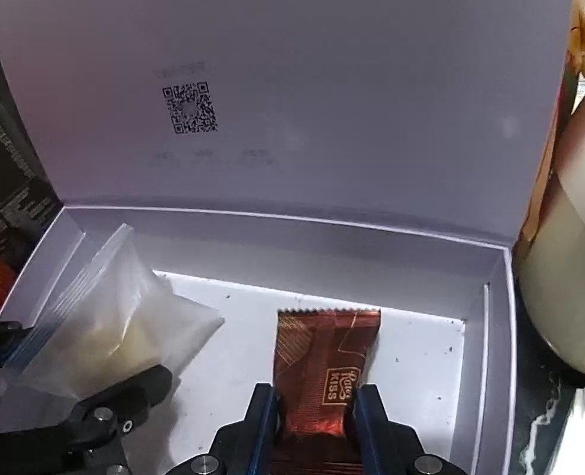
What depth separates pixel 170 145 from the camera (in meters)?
0.13

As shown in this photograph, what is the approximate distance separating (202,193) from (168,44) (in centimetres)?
6.1

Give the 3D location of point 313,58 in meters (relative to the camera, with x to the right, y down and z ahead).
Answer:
(0.005, -0.050, 0.092)

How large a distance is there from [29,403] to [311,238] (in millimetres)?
175

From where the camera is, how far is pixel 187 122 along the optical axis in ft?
0.39

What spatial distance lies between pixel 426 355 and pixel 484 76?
0.373 feet

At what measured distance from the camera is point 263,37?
0.09 metres

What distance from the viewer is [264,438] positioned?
83 mm

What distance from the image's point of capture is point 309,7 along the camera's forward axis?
0.269 ft

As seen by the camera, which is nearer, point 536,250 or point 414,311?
point 536,250

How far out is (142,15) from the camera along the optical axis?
9.4 centimetres

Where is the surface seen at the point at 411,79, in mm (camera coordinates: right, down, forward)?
(30, -43, 87)

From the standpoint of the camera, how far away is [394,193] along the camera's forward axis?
113mm

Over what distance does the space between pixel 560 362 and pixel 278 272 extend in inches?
5.47

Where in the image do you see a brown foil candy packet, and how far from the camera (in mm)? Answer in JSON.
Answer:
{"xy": [323, 368], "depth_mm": 117}

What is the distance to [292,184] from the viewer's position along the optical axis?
0.12 metres

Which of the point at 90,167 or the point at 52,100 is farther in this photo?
the point at 90,167

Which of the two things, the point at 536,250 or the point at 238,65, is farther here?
the point at 536,250
